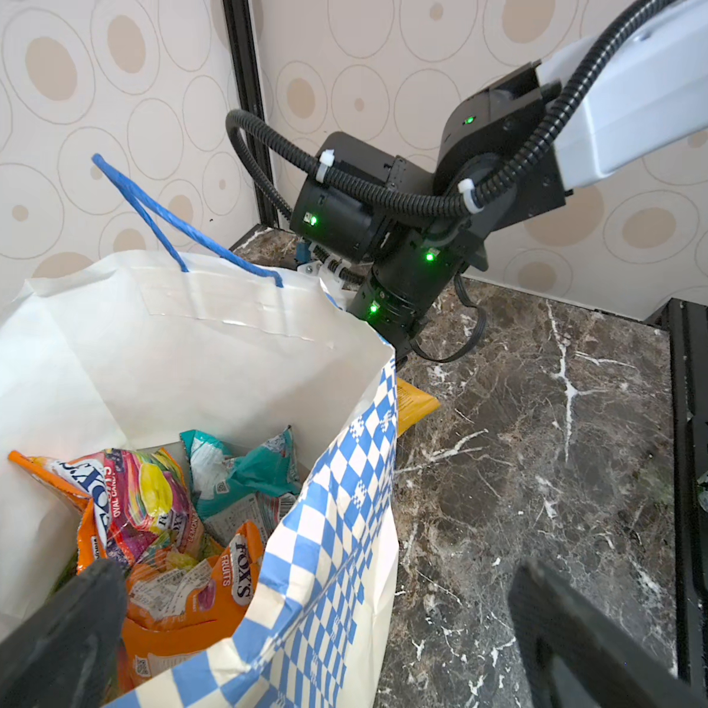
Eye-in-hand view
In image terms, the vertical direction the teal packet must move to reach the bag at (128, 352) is up.
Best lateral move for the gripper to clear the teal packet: right.
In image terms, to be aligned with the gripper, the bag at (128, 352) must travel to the right.
